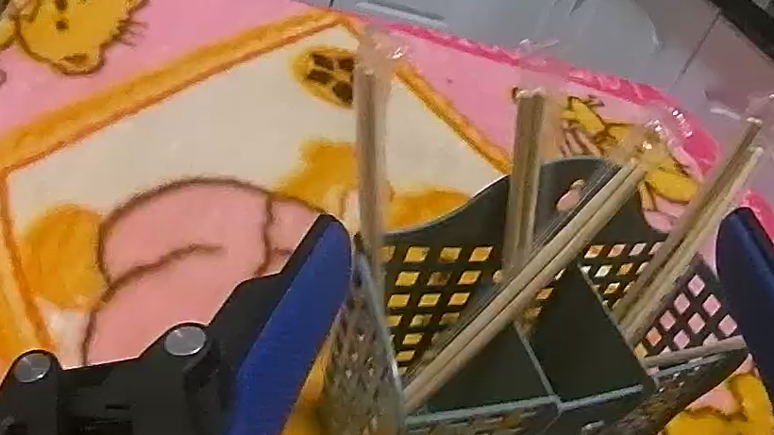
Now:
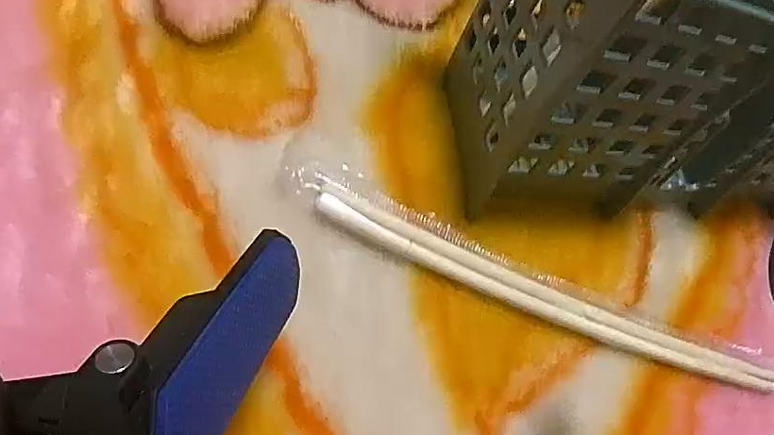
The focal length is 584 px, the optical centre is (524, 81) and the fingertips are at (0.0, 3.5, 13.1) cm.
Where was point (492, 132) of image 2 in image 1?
out of view
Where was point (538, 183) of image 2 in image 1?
out of view
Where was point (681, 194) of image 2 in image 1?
out of view
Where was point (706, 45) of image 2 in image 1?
[478, 427]
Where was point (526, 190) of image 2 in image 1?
out of view
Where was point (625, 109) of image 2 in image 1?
out of view
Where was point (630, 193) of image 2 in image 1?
out of view
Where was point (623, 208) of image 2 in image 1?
out of view
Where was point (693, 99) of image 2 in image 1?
out of view
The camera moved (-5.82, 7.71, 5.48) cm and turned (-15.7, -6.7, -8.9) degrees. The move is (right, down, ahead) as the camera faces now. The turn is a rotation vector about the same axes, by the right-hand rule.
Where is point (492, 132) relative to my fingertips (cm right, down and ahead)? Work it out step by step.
In image 1: out of view, so can't triangulate
Depth by eye ≈ 18.9 cm
Right of the camera = (x - centre x) * depth / focal length = (492 - 524) * 18.9 / 584 = -1.0 cm
Down from the camera = (y - centre y) * depth / focal length = (132 - 81) * 18.9 / 584 = 1.7 cm
Offset = (right, down, depth) - fingertips = (-1.0, 1.7, 18.9) - (0.0, 3.5, 13.1) = (-1.0, -1.8, 5.8) cm
Between the fingers? no
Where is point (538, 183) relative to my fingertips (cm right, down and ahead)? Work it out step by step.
In image 1: out of view, so can't triangulate
Depth by eye ≈ 19.7 cm
Right of the camera = (x - centre x) * depth / focal length = (538 - 524) * 19.7 / 584 = 0.5 cm
Down from the camera = (y - centre y) * depth / focal length = (183 - 81) * 19.7 / 584 = 3.4 cm
Offset = (right, down, depth) - fingertips = (0.5, 3.4, 19.7) - (0.0, 3.5, 13.1) = (0.5, -0.1, 6.6) cm
Between the fingers? no
